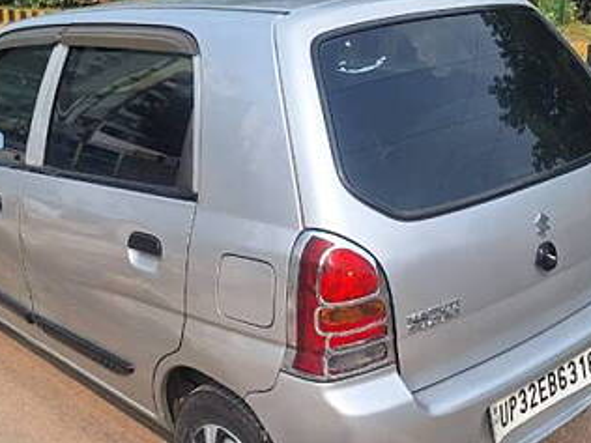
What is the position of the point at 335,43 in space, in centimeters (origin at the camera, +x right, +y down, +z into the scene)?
(11, -48, 246)

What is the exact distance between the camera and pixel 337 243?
220cm

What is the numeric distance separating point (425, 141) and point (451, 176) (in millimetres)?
122

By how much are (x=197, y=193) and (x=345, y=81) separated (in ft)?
1.70

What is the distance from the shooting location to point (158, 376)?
2.76 meters

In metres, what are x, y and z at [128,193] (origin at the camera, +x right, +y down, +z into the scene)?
(-0.52, -0.09, 2.77)

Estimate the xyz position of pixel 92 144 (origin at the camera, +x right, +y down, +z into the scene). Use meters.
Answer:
(-0.68, -0.25, 3.01)

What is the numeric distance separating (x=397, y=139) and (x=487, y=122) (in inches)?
14.6

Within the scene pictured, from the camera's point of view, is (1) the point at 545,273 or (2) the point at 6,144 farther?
(2) the point at 6,144

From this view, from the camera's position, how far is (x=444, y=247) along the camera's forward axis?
232 centimetres

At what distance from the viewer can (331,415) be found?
7.22 ft

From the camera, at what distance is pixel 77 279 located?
3031 mm

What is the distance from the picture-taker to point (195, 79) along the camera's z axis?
2.61 metres

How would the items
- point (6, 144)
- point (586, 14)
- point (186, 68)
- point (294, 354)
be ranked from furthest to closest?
point (586, 14) > point (6, 144) > point (186, 68) > point (294, 354)

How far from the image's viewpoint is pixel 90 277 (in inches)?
116

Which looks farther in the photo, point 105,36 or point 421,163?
point 105,36

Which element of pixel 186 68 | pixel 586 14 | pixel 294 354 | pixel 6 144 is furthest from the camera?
pixel 586 14

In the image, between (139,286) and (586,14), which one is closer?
(139,286)

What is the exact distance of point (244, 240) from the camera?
92.7 inches

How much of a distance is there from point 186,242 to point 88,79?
2.95 ft

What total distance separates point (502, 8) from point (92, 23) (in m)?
1.39

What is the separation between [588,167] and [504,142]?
0.35 m

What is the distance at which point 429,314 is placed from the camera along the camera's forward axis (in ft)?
7.56
